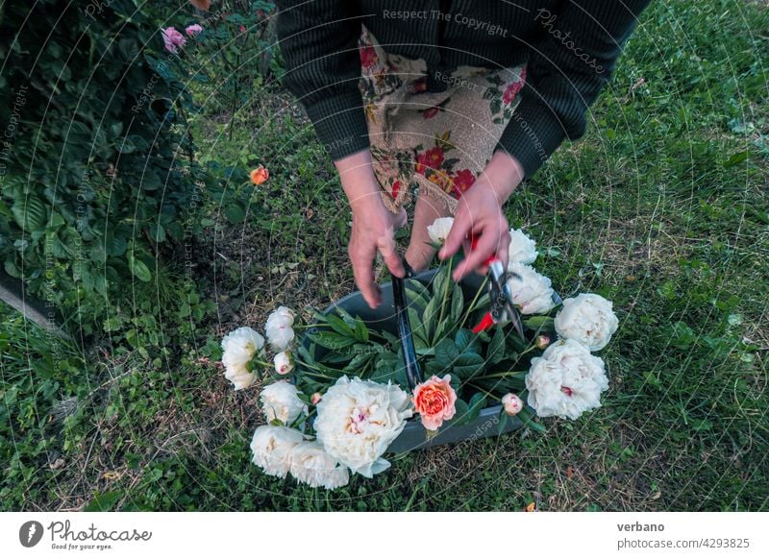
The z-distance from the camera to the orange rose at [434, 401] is 793 mm.
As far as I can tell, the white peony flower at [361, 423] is 780 mm from the camera.
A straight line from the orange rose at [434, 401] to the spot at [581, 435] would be 542 mm long.
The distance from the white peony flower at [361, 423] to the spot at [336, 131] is 453 mm.
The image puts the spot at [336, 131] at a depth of 838 mm.
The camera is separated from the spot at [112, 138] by 1001 mm.
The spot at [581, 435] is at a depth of 1167 mm.
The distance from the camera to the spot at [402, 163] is 1170 mm.
